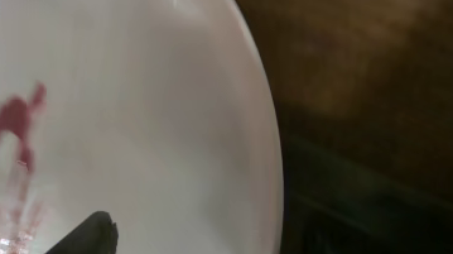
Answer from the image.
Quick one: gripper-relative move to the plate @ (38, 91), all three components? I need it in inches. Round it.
left: 2; up: 0; forward: 2
